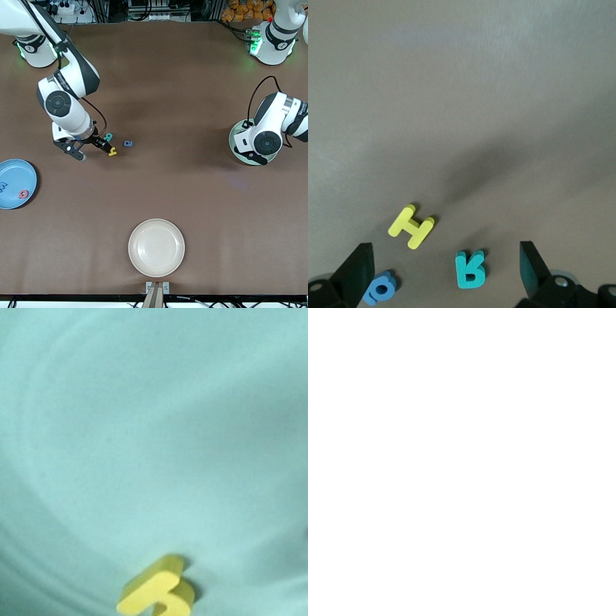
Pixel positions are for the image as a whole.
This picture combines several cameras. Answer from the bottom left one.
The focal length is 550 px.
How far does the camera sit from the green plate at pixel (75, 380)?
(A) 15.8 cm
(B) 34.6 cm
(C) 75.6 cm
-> (A) 15.8 cm
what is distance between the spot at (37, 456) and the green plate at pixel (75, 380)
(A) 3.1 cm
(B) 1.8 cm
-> (A) 3.1 cm
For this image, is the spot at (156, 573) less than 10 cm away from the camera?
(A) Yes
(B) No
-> (B) No
